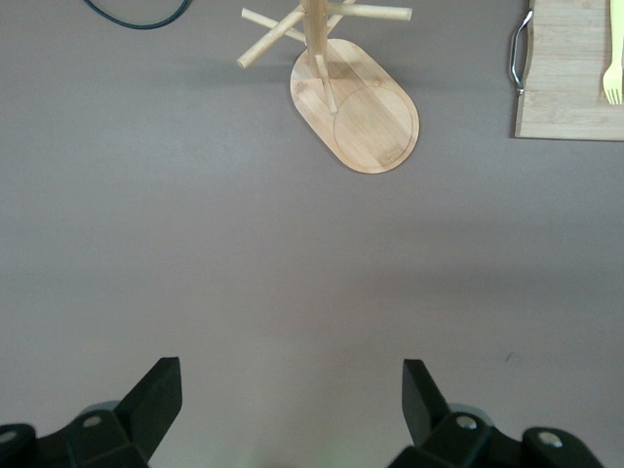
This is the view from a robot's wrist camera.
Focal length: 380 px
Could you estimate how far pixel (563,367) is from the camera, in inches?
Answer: 24.9
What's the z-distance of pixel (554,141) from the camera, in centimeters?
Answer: 57.7
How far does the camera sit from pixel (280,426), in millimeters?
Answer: 663
